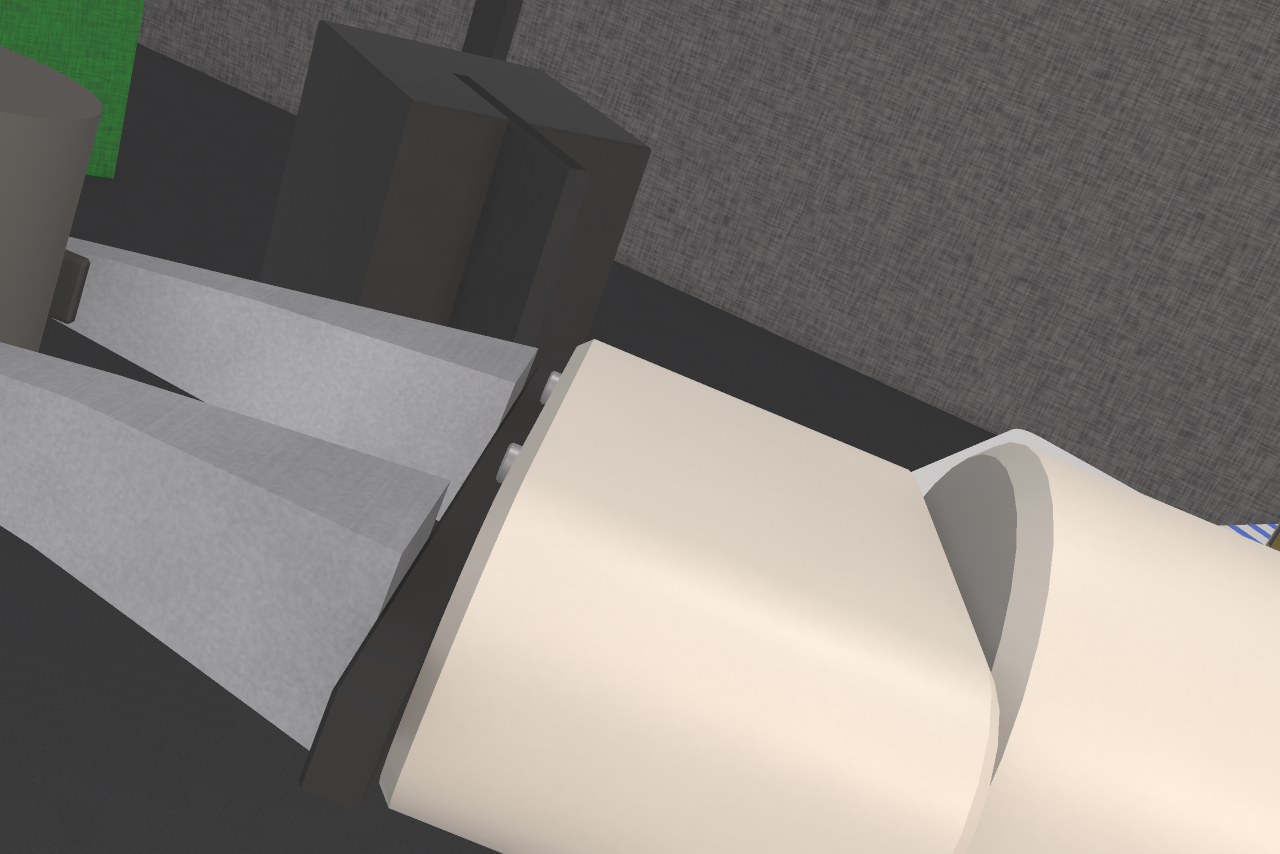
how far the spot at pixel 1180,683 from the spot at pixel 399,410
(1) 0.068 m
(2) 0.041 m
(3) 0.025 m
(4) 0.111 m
4

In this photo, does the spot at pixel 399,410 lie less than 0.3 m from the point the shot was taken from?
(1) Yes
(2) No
1

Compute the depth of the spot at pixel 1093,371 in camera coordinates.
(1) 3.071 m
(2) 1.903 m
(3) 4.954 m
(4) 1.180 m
1

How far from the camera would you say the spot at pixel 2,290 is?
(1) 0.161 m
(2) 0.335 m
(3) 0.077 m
1

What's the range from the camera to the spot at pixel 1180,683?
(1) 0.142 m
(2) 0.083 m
1

